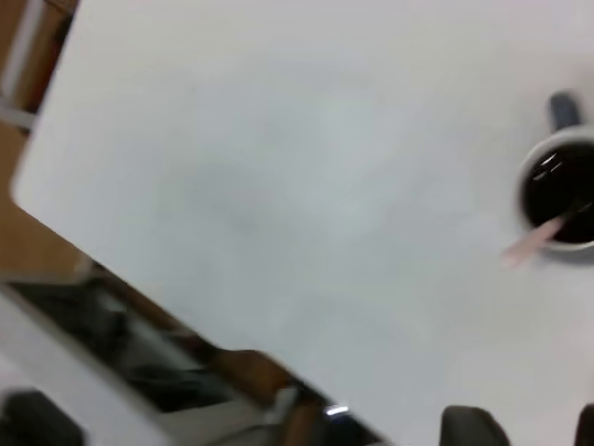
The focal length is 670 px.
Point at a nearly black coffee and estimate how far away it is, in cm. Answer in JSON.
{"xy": [575, 173], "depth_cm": 48.2}
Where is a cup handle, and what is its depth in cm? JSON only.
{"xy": [566, 116], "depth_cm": 51.2}
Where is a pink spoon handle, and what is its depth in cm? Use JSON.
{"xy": [541, 232], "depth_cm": 48.2}
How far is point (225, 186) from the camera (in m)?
0.693
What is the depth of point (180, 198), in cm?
72.2
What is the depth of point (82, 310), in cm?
157.7
